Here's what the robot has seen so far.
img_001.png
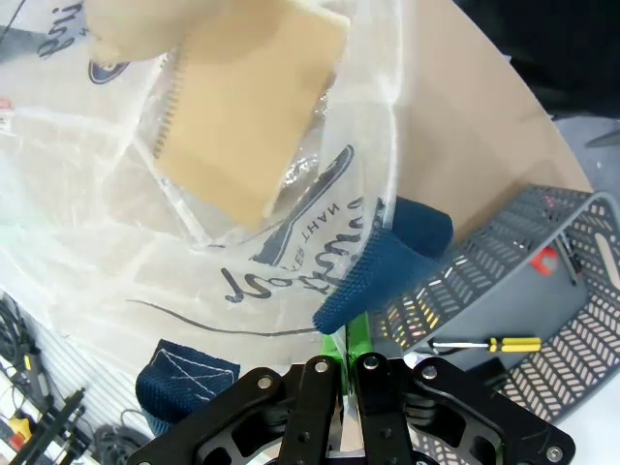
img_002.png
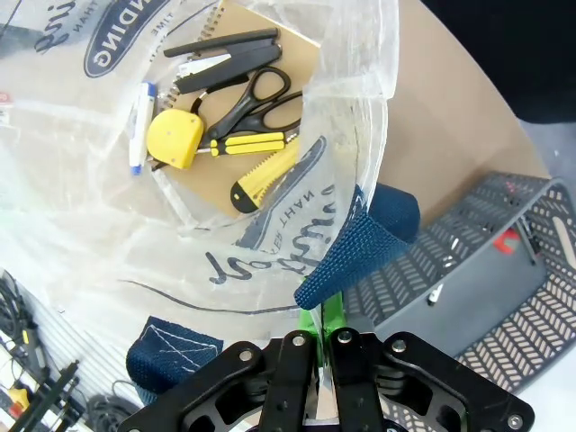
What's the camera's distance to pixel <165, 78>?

The depth is 346 millimeters.

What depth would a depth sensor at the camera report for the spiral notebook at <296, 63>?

Approximately 337 millimeters.

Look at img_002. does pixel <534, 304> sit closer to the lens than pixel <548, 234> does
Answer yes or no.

No.

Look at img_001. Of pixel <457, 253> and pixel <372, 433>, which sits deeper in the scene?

That's pixel <457, 253>.

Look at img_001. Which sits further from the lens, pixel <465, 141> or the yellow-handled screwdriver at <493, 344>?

The yellow-handled screwdriver at <493, 344>.

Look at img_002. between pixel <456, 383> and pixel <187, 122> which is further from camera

Pixel <187, 122>, it's more distant.

